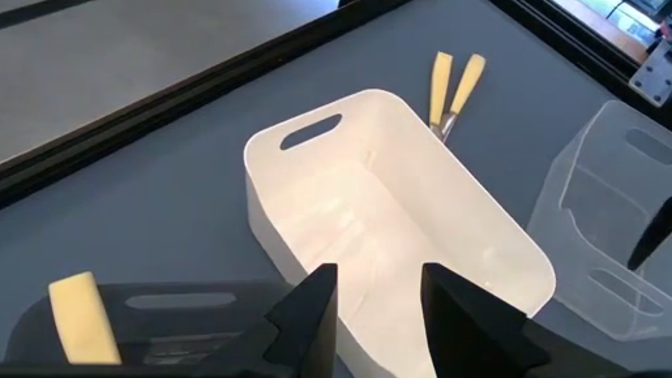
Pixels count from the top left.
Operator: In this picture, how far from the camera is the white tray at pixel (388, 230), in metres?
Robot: 0.355 metres
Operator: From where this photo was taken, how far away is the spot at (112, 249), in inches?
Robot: 11.5 inches
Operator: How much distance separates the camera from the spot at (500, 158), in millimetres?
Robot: 440 millimetres
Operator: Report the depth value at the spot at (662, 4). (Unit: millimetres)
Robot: 2569 millimetres
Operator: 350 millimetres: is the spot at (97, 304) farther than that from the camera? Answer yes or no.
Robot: no
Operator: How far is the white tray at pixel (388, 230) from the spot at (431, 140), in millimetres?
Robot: 85 millimetres
